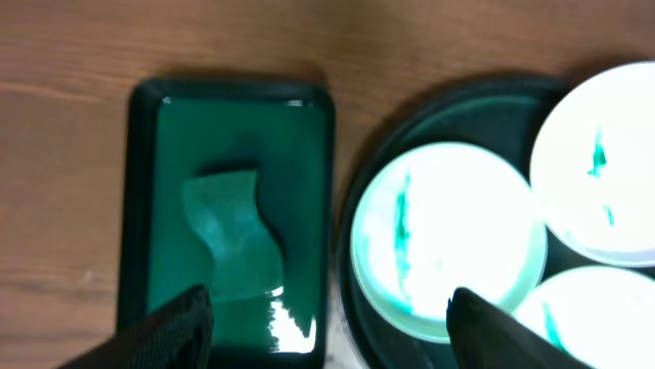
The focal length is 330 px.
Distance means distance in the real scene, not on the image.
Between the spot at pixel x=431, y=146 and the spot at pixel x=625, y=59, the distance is 230 millimeters.
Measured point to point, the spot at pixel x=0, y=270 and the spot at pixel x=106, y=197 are 126 millimeters apart.
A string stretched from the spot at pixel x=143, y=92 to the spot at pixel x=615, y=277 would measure 494 millimeters.
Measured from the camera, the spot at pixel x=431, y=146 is 332 millimeters away.
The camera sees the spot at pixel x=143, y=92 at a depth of 323 millimeters.
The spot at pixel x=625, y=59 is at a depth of 346 millimeters.
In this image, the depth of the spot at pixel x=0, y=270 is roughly 330 millimeters.
